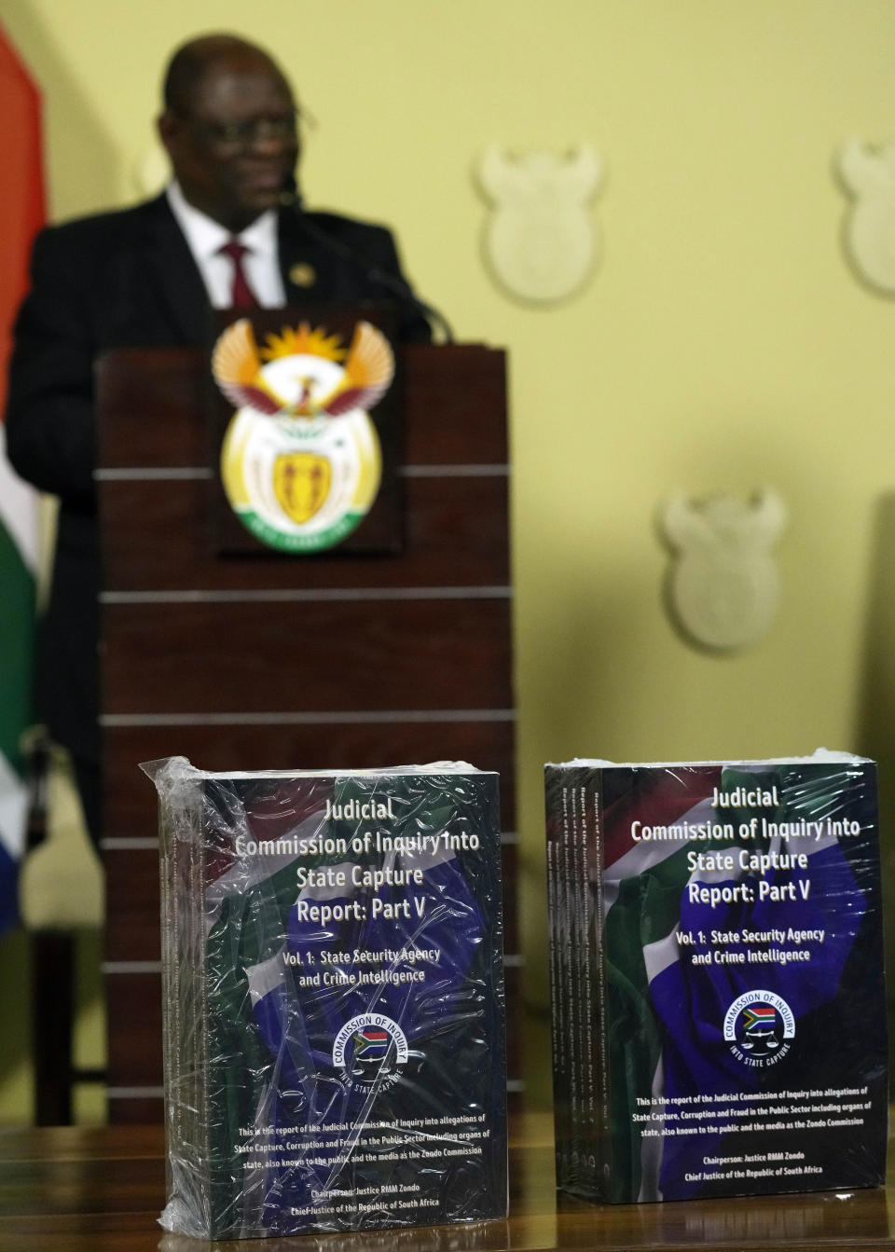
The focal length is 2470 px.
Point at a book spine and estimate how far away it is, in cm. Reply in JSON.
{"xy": [577, 979], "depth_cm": 176.7}
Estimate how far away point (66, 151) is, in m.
4.54
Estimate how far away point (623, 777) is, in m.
1.75
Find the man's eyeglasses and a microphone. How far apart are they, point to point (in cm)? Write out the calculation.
Man's eyeglasses: pixel (248, 130), depth: about 343.4 cm
Microphone: pixel (362, 261), depth: about 319.4 cm
Gap across the image: about 27.4 cm
Depth gap = 343.4 - 319.4 = 24.0 cm
Distance = sqrt(gap across the image^2 + depth gap^2) = sqrt(27.4^2 + 24.0^2) = 36.4 cm
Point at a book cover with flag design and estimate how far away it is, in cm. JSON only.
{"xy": [332, 998], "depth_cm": 171.8}
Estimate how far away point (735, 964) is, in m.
1.75
